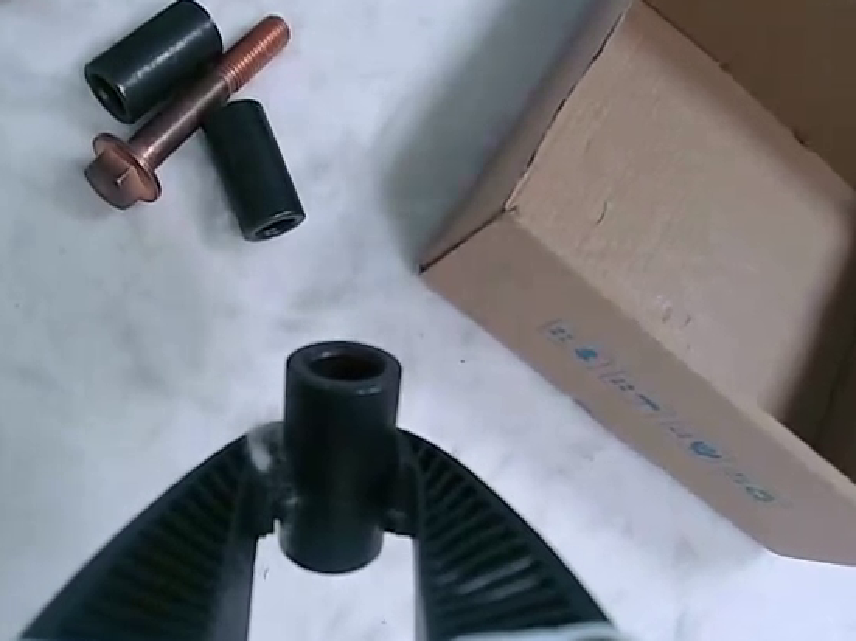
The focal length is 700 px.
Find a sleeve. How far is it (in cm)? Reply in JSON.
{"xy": [339, 440], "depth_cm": 11.2}
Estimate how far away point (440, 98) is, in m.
0.220
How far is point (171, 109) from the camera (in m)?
0.181
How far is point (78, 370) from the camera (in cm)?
17.2
